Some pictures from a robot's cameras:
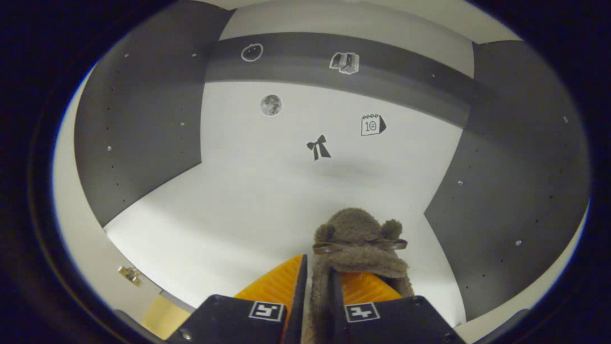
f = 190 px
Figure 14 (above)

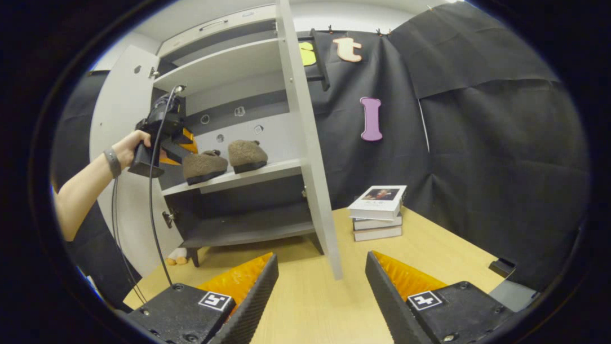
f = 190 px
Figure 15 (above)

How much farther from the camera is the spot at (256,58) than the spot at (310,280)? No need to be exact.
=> 10 cm, approximately.
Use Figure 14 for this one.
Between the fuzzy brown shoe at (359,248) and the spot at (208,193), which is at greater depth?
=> The spot at (208,193) sits farther back.
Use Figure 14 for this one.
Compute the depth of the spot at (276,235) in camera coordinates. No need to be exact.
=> Roughly 22 cm from the viewpoint.
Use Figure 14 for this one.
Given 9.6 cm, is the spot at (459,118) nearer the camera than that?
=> No
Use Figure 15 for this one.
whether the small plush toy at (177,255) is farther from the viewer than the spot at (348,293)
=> Yes
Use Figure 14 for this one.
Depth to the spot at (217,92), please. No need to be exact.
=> That's 29 cm.
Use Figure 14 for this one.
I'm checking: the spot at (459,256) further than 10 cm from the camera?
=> Yes
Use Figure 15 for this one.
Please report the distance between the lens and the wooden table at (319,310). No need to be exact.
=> Roughly 29 cm.
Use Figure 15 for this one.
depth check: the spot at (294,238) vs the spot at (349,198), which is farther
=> The spot at (349,198).
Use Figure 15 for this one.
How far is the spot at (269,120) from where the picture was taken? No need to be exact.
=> That's 70 cm.
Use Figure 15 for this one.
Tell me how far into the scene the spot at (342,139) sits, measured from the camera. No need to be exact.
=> About 95 cm.
